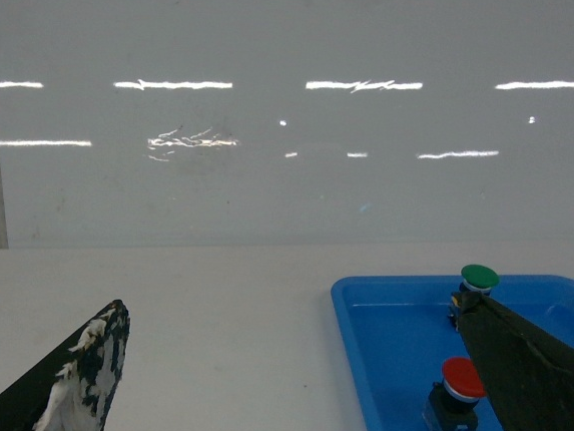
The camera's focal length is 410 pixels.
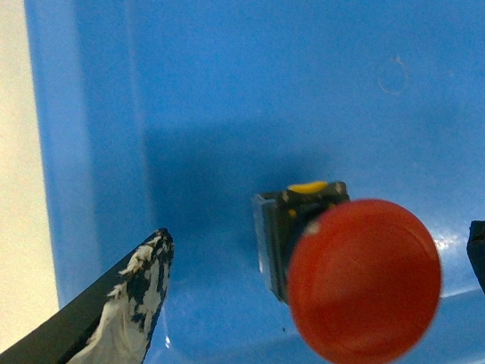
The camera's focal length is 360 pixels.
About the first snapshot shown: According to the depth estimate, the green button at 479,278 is 44 centimeters from the camera.
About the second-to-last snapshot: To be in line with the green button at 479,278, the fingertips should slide 23 centimeters right.
